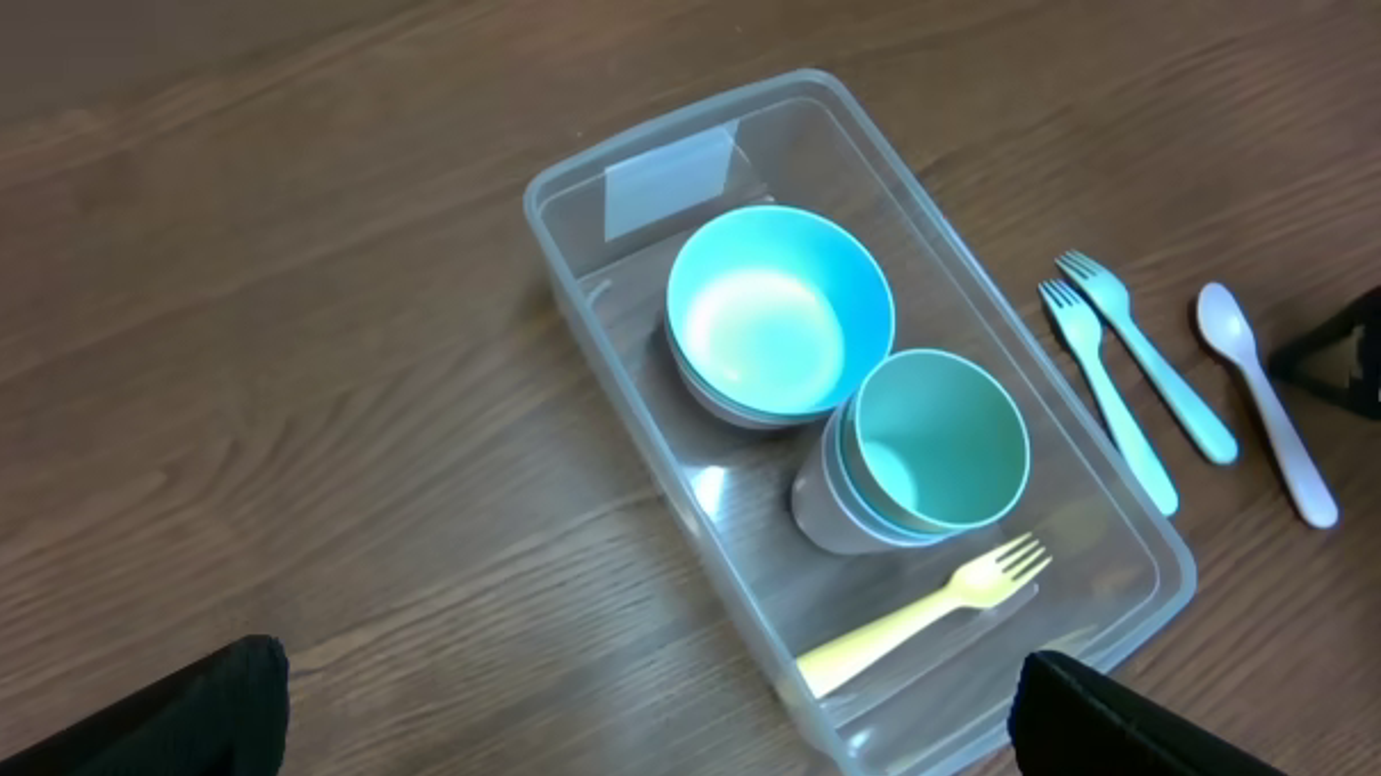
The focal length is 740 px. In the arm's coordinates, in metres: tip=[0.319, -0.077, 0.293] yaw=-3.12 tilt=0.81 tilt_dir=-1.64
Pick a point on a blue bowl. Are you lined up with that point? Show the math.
Blue bowl: pixel (779, 300)
Spot straight below the gripper: (595, 678)
Offset right in the picture ≈ 0.100 m
Offset up in the picture ≈ 0.211 m
Picture right, in the arm's axes = (cos(yaw), sin(yaw)) = (cos(-3.12), sin(-3.12)) = (-1.000, -0.022)
Picture up, in the arm's axes = (-sin(yaw), cos(yaw)) = (0.022, -1.000)
Move = offset right × picture right + offset up × picture up = 0.100 × (-1.000, -0.022) + 0.211 × (0.022, -1.000) = (-0.095, -0.213) m
New position = tip + move = (0.319, -0.077) + (-0.095, -0.213) = (0.224, -0.290) m
Distance to move = √((-0.095)² + (-0.213)²) = 0.233 m
Lined up (within 0.02 m)? 0.233 ≥ 0.02, so no
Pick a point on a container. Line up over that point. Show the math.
Container: pixel (770, 144)
Spot straight below the gripper: (595, 678)
Offset right in the picture ≈ 0.088 m
Offset up in the picture ≈ 0.288 m
Picture right, in the arm's axes = (cos(yaw), sin(yaw)) = (cos(-3.12), sin(-3.12)) = (-1.000, -0.022)
Picture up, in the arm's axes = (-sin(yaw), cos(yaw)) = (0.022, -1.000)
Move = offset right × picture right + offset up × picture up = 0.088 × (-1.000, -0.022) + 0.288 × (0.022, -1.000) = (-0.082, -0.290) m
New position = tip + move = (0.319, -0.077) + (-0.082, -0.290) = (0.237, -0.367) m
Distance to move = √((-0.082)² + (-0.290)²) = 0.301 m
Lined up to begin with (within 0.02 m)? 0.301 ≥ 0.02, so no
